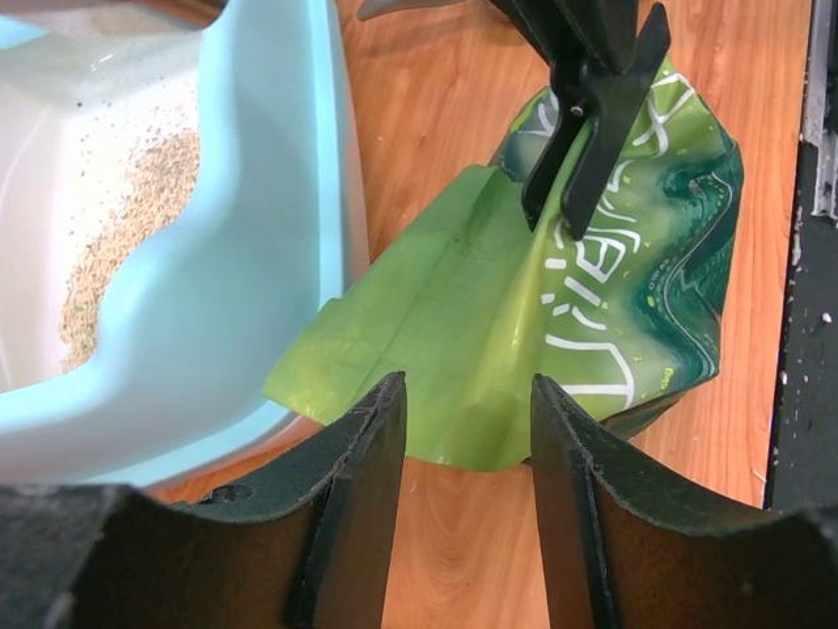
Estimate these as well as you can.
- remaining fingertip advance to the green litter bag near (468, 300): 54mm
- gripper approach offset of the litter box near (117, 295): 66mm
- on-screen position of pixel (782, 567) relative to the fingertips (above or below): below
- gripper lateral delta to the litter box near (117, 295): 139mm to the left
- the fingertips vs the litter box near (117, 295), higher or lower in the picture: lower
